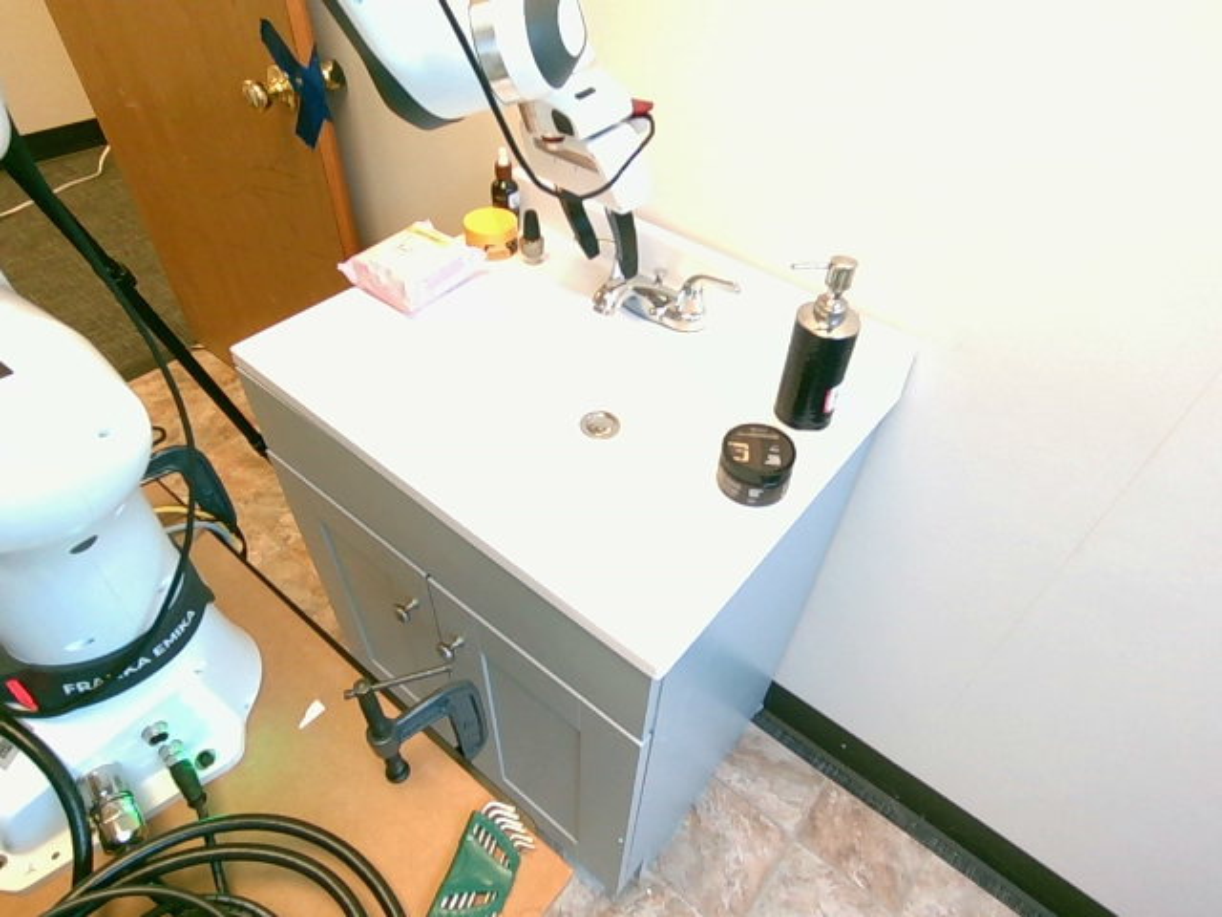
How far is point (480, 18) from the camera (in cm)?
60.9
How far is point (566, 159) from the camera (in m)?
0.793
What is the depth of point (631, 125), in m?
0.719
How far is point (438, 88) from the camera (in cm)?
64.6
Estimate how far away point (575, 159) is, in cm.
77.9
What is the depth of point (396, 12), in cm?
62.0
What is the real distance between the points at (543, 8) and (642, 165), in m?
0.170
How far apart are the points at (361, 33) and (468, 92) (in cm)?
9.3
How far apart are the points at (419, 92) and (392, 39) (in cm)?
4.5
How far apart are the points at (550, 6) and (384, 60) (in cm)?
14.5
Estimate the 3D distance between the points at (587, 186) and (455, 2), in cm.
21.5
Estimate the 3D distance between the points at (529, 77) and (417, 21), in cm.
10.3
